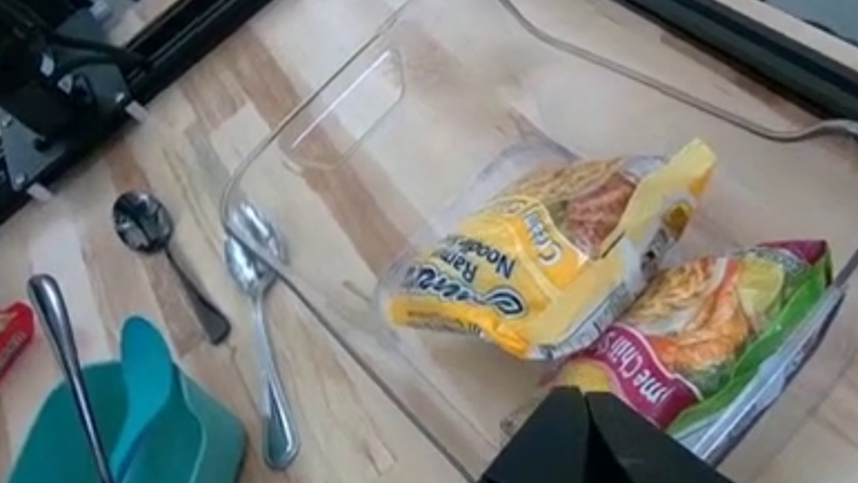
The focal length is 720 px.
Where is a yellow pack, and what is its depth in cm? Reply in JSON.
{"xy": [541, 268], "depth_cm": 27.4}
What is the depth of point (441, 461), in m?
0.35
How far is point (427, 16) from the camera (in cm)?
53.0
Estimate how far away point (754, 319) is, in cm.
21.6
